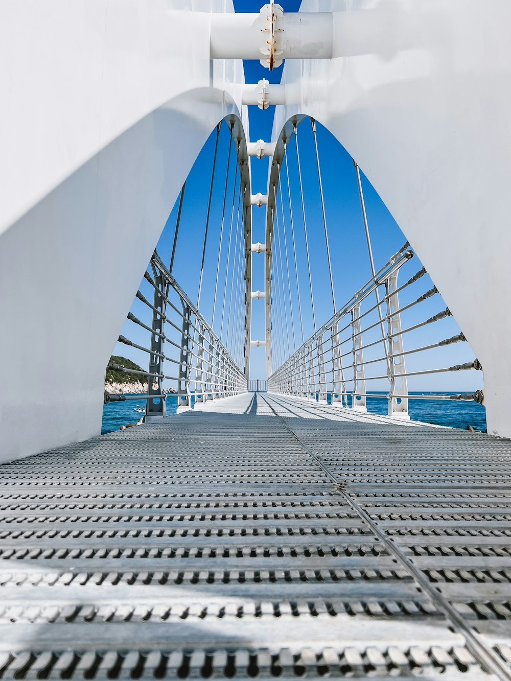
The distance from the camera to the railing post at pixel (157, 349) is 3.7 metres.
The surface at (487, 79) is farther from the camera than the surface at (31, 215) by 0.5 metres.
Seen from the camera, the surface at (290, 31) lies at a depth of 5.4 metres.
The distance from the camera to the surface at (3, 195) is 2.2 metres.
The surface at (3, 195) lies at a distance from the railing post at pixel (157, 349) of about 1.7 metres.
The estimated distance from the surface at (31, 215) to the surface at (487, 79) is 2.5 metres.
